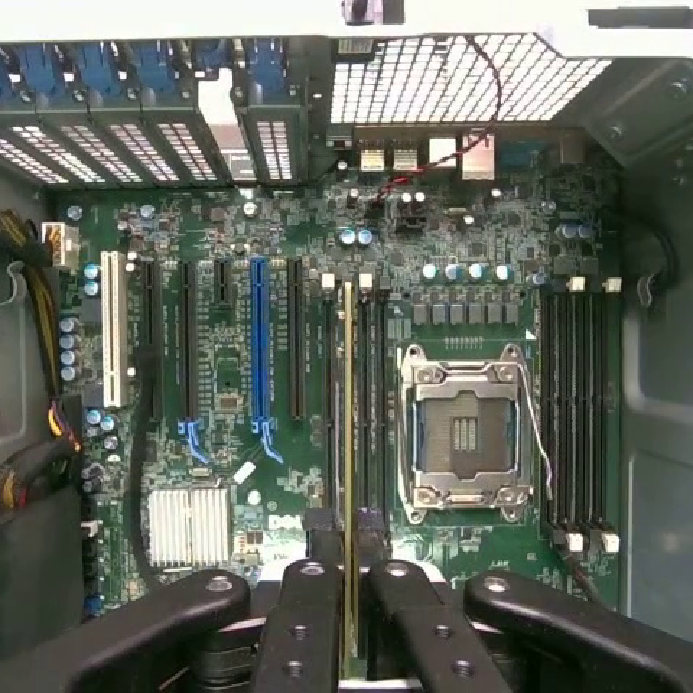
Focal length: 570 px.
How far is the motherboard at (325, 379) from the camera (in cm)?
33.2
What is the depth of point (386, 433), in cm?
32.8
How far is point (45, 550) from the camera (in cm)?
26.9
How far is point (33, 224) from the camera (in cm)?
31.5
